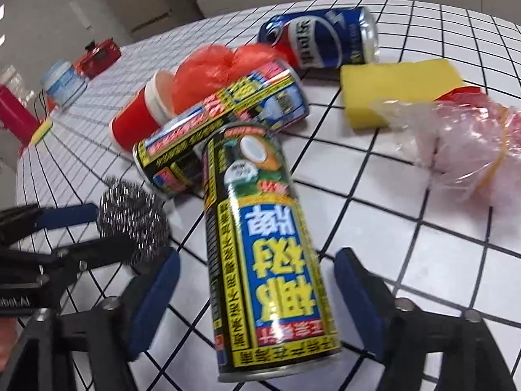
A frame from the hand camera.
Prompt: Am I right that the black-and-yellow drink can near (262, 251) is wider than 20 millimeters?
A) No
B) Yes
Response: B

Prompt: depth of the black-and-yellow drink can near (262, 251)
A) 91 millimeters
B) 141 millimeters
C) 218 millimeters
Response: A

